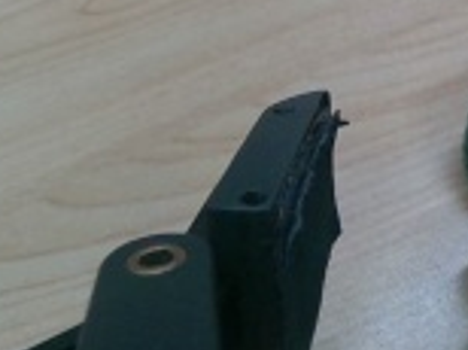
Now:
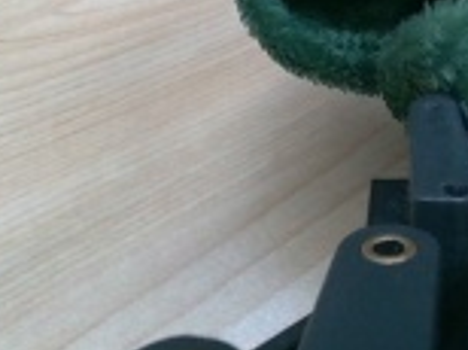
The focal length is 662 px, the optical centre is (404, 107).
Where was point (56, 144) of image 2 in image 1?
hidden
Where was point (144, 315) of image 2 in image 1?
out of view
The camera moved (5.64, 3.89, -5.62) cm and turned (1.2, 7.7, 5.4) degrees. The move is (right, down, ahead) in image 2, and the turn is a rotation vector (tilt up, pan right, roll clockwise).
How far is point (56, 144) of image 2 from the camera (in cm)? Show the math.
In image 1: hidden, so can't triangulate
Estimated depth: about 19.5 cm
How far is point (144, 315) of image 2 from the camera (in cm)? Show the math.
In image 1: out of view, so can't triangulate
Estimated depth: about 17.3 cm
